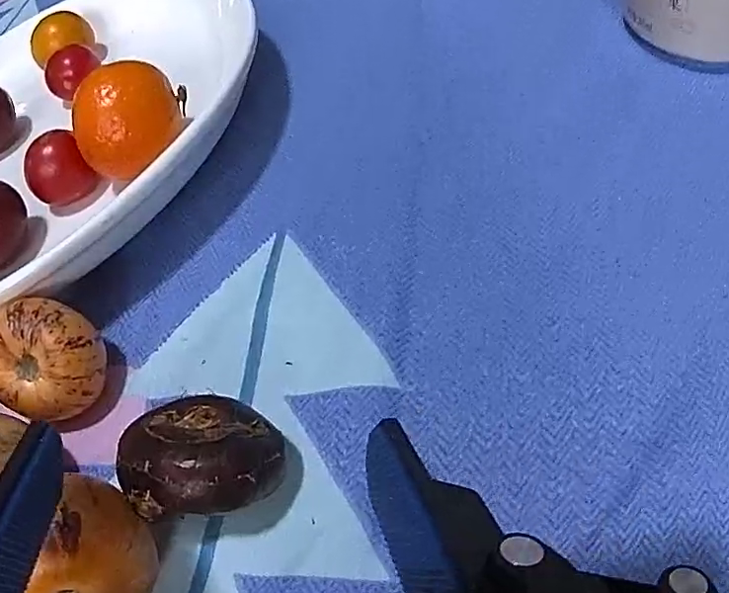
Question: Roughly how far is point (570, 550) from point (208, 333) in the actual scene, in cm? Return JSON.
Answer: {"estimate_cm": 12.3}

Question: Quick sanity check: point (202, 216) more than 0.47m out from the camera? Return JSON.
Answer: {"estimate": false}

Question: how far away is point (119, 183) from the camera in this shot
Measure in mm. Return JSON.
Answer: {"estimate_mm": 223}

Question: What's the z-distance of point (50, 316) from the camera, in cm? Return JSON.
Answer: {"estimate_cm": 16.1}

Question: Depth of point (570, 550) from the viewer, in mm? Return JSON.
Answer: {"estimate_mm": 127}

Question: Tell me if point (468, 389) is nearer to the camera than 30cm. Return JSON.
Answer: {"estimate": true}

